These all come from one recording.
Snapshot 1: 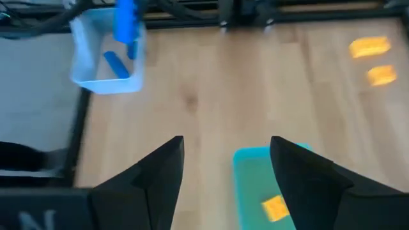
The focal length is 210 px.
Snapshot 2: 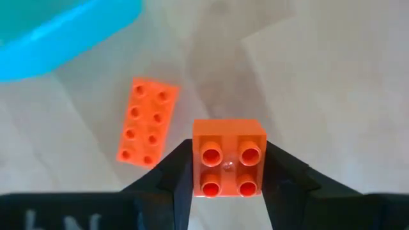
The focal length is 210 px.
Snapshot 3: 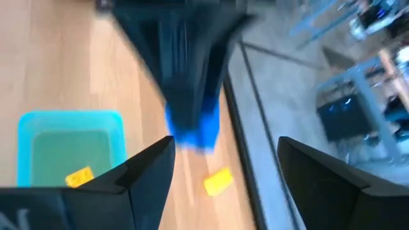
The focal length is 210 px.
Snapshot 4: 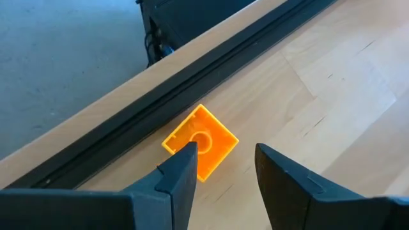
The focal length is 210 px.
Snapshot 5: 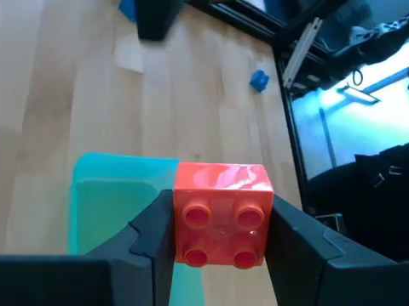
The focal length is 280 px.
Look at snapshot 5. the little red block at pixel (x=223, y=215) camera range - 9.3 centimetres
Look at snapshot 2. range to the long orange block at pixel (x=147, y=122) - 15.0 centimetres
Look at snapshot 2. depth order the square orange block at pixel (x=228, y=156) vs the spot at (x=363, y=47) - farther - the spot at (x=363, y=47)
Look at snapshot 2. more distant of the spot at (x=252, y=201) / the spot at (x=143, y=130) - the spot at (x=252, y=201)
